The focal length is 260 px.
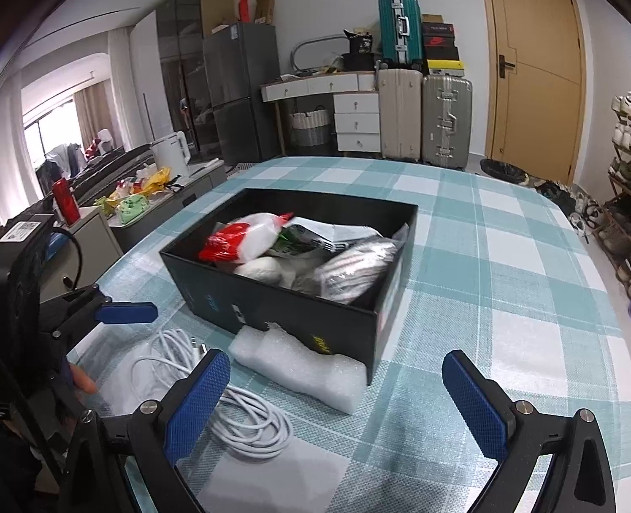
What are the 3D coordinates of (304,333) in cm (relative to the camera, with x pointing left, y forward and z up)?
(0.7, 14.3, -4.4)

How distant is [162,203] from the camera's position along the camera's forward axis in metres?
0.835

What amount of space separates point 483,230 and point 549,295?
124 mm

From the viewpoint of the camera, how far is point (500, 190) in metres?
0.378

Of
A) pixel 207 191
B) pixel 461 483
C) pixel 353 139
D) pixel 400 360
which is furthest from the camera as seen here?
pixel 353 139

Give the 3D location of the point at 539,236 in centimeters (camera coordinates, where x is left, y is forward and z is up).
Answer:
(-30.4, 25.7, 3.6)

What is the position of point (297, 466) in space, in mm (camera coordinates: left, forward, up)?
(13, 113, -119)

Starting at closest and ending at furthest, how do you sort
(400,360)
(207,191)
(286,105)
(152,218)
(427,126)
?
(400,360) < (152,218) < (207,191) < (427,126) < (286,105)

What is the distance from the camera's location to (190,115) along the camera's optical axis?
7.752ft

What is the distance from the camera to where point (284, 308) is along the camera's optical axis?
0.137m

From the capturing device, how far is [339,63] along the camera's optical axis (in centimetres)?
152.9

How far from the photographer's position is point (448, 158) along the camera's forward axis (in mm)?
1544

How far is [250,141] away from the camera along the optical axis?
216.2 centimetres

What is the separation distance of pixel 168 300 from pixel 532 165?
257.5 centimetres

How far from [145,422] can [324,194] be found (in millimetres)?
204

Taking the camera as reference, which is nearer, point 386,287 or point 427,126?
point 386,287

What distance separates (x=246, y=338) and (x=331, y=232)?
3.61 inches

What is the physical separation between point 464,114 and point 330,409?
1837mm

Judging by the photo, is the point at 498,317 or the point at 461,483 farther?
the point at 498,317

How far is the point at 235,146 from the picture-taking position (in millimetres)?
2266

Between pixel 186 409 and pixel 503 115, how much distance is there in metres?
2.448

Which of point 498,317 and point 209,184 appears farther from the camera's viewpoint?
point 209,184

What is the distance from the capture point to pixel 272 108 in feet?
6.823
